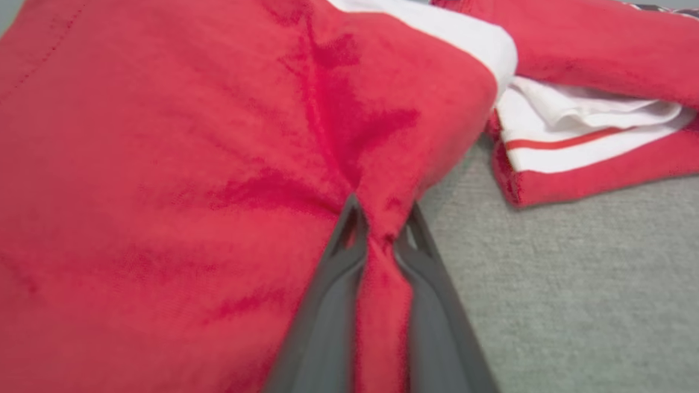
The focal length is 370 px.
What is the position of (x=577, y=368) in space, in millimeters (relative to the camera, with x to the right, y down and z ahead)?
(68, 51, 98)

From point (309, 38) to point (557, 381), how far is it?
132mm

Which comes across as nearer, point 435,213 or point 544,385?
point 544,385

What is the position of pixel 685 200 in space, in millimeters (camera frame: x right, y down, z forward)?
(141, 1, 135)

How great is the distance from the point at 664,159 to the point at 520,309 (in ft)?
0.327

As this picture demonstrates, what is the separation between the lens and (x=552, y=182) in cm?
13.2

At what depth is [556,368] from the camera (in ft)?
0.323

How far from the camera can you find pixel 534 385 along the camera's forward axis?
9.6cm

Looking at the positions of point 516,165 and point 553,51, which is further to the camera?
point 553,51

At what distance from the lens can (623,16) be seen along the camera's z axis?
0.176 meters

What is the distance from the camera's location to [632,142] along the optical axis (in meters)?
0.141

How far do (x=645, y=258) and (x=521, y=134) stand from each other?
64mm

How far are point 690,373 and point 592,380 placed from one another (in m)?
0.032

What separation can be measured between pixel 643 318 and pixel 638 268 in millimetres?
20

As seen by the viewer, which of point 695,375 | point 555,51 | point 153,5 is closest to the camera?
point 695,375

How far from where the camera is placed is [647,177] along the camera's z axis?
0.139m

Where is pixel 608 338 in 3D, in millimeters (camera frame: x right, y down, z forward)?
(81, 45, 103)

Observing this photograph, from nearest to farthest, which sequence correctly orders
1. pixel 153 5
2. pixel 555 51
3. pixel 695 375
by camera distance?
pixel 695 375 < pixel 153 5 < pixel 555 51

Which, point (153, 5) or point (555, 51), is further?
point (555, 51)

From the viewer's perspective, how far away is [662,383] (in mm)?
93

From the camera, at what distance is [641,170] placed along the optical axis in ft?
0.454

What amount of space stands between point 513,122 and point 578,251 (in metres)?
0.056

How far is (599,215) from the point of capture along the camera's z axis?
132 mm
